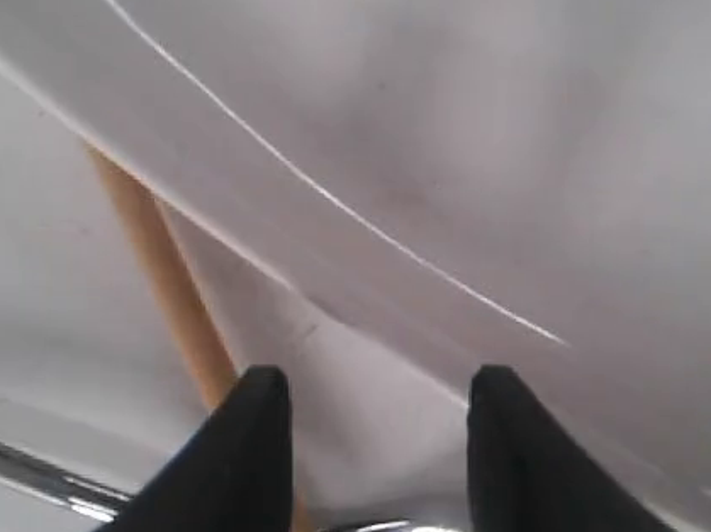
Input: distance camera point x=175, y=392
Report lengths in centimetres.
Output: 15.4
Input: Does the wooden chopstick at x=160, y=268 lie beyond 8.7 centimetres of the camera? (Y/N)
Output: Y.
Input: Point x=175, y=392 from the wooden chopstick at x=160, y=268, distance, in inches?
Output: 0.9
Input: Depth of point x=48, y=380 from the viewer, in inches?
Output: 6.0
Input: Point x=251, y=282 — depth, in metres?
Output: 0.155
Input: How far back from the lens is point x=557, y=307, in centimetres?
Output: 15.8
